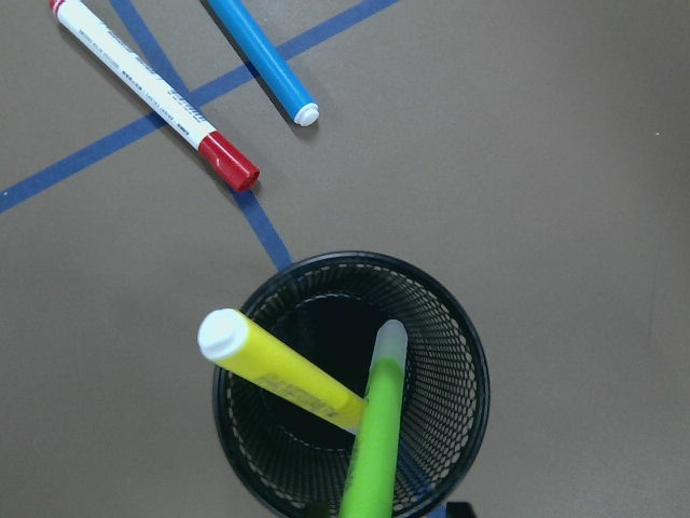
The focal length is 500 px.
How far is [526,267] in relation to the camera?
273mm

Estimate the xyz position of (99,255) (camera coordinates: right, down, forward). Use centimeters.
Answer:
(-12.6, -0.1, 25.4)

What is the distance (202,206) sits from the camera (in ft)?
0.863

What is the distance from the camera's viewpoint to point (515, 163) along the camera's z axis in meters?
0.282

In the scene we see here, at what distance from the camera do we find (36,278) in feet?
0.820

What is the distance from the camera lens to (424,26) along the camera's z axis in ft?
0.955

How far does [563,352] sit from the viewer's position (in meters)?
0.267

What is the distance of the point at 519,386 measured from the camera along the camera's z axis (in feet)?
0.860

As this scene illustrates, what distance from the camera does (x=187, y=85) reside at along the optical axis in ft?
0.895

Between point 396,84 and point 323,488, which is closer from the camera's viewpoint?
point 323,488

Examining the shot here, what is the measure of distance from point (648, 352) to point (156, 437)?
0.262 meters

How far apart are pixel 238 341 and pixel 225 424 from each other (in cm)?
5.2

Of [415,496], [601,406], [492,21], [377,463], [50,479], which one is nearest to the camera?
[377,463]

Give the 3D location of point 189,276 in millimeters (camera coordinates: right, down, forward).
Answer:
(-80, 10, 257)

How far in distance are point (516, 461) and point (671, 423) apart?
0.290 ft

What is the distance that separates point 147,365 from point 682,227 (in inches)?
11.94

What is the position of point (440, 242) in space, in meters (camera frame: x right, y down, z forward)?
(0.052, -0.008, 0.271)

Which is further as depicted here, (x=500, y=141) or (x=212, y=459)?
(x=500, y=141)

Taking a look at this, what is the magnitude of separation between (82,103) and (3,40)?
0.056 meters

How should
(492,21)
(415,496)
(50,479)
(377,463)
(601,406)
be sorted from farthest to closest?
1. (492,21)
2. (601,406)
3. (50,479)
4. (415,496)
5. (377,463)

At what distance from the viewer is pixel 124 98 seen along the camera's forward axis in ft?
0.882

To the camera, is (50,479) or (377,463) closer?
(377,463)

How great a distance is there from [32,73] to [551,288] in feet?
0.997
